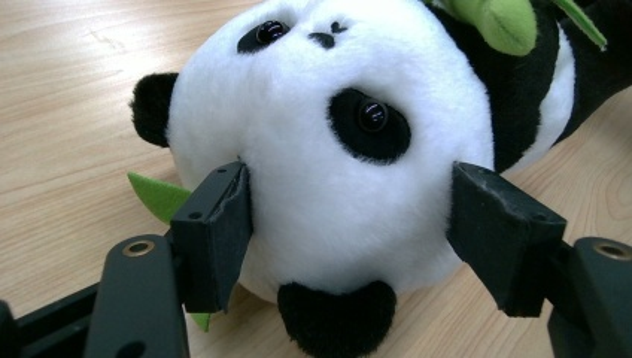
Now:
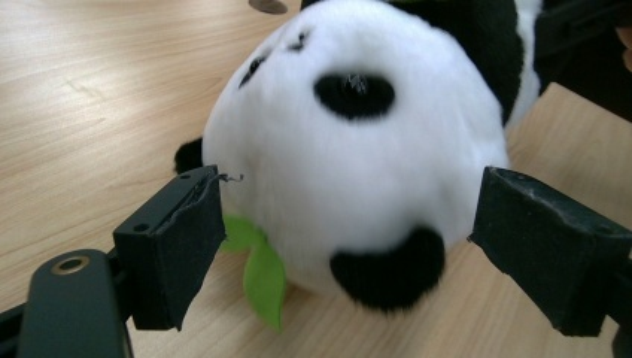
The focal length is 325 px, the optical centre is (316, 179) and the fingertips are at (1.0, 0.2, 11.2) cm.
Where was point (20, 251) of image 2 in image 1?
[26, 189]
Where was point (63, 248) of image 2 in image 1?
[68, 190]
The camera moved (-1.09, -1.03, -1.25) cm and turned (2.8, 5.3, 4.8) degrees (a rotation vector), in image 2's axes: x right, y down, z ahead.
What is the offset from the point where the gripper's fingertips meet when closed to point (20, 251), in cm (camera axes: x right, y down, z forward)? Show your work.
Match in image 1: (26, 189)
Lens distortion: small
Without the rotation = (26, 189) rotated by (-2.8, -5.3, -4.8) degrees = (-32, 235)
Parallax in x = -32 - 20 = -52 px
Pixels from centre = -32 - 316 = -348 px
Depth = (focal length * move right - pixels from centre * move ahead) / parallax = (325 * (-1.09) - (-348) * (-1.25)) / (-52) = (-354.25 - 435) / (-52) = -789.25 / (-52) = 15.2 cm
Right of the camera ~ -14.0 cm
Down from the camera ~ 3.4 cm
From the fingertips = (right, down, depth) - fingertips = (-14.0, 3.4, 15.2) - (1.0, 0.2, 11.2) = (-15.0, 3.2, 4.0) cm
Between the fingers? no
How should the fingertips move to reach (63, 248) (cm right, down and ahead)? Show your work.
Match in image 1: (68, 190)
Lens distortion: small
Without the rotation = (68, 190) rotated by (-2.8, -5.3, -4.8) degrees = (18, 231)
Parallax in x = 18 - 63 = -45 px
Pixels from centre = 18 - 316 = -298 px
Depth = (focal length * move right - pixels from centre * move ahead) / parallax = (325 * (-1.09) - (-298) * (-1.25)) / (-45) = (-354.25 - 372.5) / (-45) = -726.75 / (-45) = 16.1 cm
Right of the camera ~ -12.7 cm
Down from the camera ~ 3.5 cm
From the fingertips = (right, down, depth) - fingertips = (-12.7, 3.5, 16.1) - (1.0, 0.2, 11.2) = (-13.7, 3.3, 4.9) cm
Between the fingers? no
